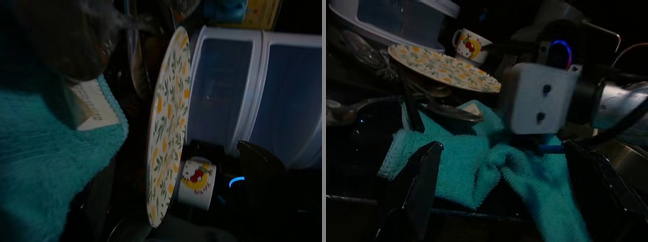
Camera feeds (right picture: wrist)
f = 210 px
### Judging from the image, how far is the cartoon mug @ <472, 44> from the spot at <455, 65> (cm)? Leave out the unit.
12.1

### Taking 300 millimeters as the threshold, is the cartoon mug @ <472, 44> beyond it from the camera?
Yes

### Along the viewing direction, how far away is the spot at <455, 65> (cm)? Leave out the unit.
42.0

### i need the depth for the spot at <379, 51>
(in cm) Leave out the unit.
34.9

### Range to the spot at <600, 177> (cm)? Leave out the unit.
7.6

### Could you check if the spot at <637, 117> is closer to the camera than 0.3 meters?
Yes

